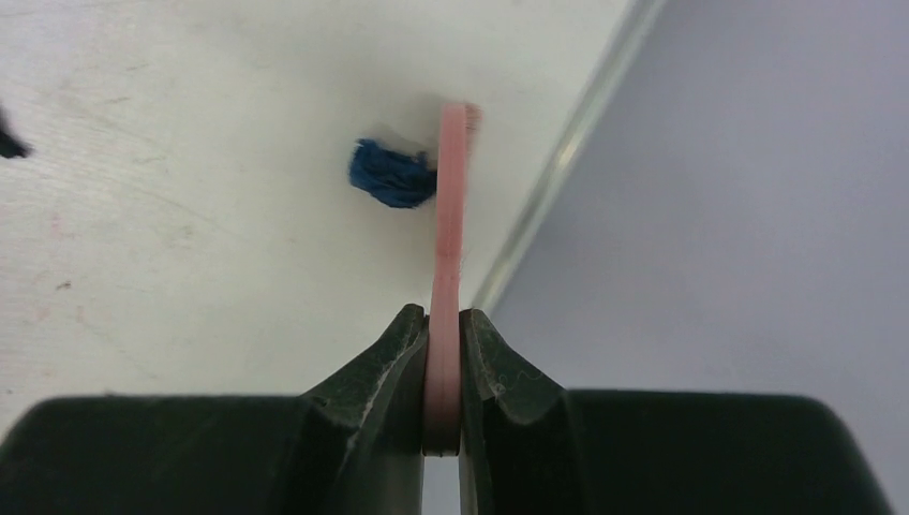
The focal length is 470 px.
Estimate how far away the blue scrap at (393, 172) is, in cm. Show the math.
Real size ≈ 2.9 cm
Opposite edges: (386, 205), (398, 150)
Size in pixels = √((398 - 386)² + (205 - 150)²) = 56 px
Distance = focal length · real size / size in pixels = 470 · 2.9 / 56 = 24.3 cm
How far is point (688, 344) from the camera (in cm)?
24.8
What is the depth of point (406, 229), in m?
0.274
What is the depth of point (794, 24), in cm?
23.7
